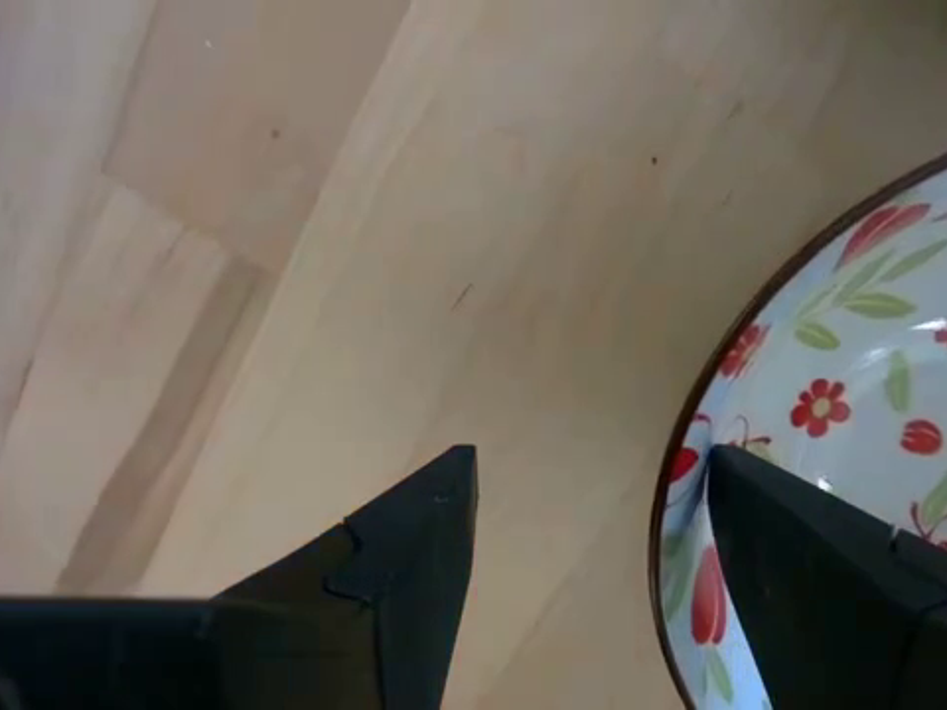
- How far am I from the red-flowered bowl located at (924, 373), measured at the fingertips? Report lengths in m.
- 0.07 metres
